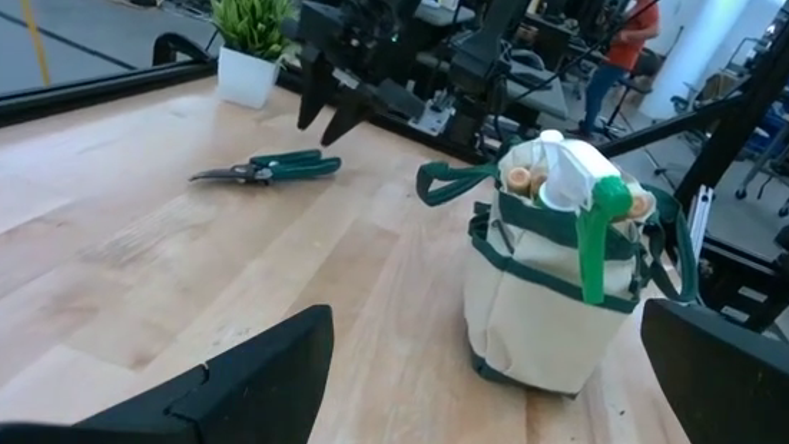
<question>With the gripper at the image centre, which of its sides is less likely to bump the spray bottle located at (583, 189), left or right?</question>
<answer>left</answer>
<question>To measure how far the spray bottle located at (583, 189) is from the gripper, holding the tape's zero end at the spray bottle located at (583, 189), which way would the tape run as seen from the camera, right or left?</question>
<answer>left</answer>
